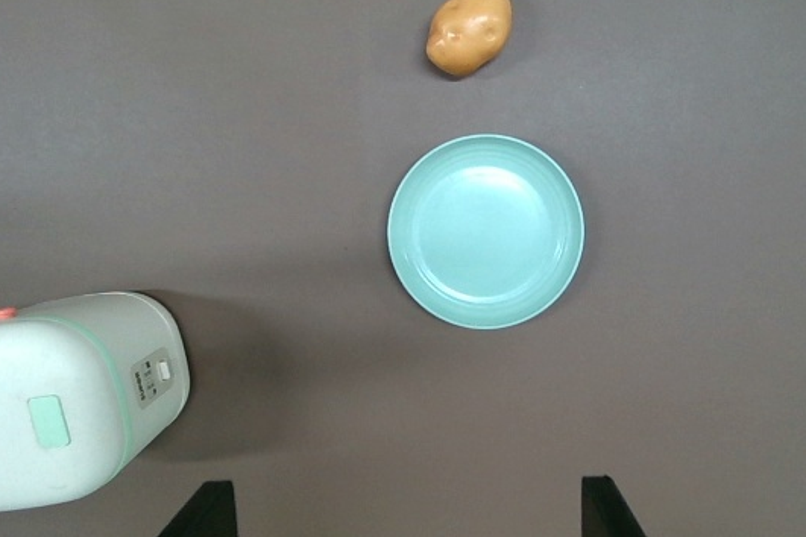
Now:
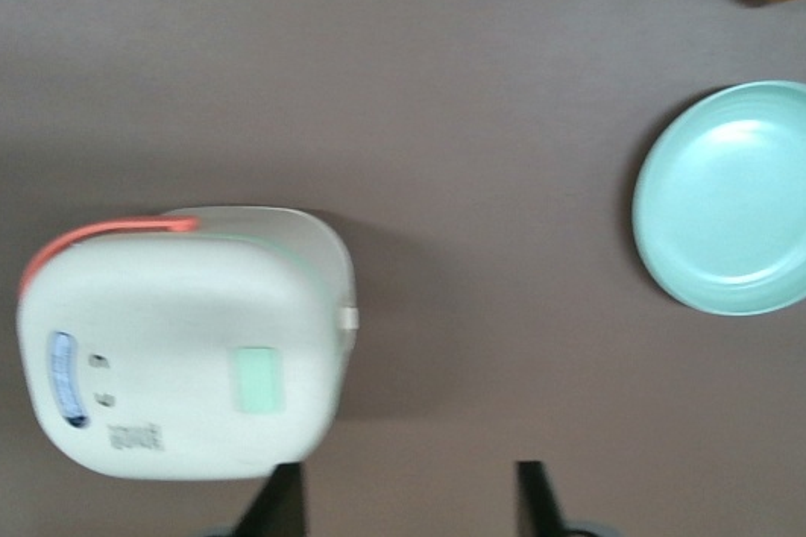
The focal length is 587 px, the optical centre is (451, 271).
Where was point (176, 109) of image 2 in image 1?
[35, 229]
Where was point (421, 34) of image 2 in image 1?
[203, 144]
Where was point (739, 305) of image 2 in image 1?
[502, 319]
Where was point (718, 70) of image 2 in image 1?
[439, 133]
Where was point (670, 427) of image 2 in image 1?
[478, 434]
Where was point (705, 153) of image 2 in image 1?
[441, 199]
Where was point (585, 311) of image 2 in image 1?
[379, 342]
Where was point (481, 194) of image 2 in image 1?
[274, 259]
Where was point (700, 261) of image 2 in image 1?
[462, 287]
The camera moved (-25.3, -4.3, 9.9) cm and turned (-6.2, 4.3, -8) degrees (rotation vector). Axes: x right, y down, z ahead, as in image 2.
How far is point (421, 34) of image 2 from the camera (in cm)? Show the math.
In image 1: (203, 144)
Lens distortion: small
Without the rotation = (203, 144) rotated by (6.2, -4.3, 8) degrees = (166, 31)
Disparity in x = 166 - 421 = -255 px
Pixels from centre = 166 - 451 = -285 px
Depth = (focal length * move right - pixels from centre * move ahead) / disparity = (587 * (-25.3) - (-285) * 9.9) / (-255) = (-14851.1 - (-2821.5)) / (-255) = -12029.6 / (-255) = 47.2 cm
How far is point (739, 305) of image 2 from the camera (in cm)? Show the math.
In image 1: (502, 319)
Lens distortion: small
Without the rotation = (502, 319) rotated by (6.2, -4.3, 8) degrees = (455, 259)
Disparity in x = 455 - 739 = -284 px
Pixels from centre = 455 - 451 = 4 px
Depth = (focal length * move right - pixels from centre * move ahead) / disparity = (587 * (-25.3) - 4 * 9.9) / (-284) = (-14851.1 - 39.6) / (-284) = -14890.7 / (-284) = 52.4 cm
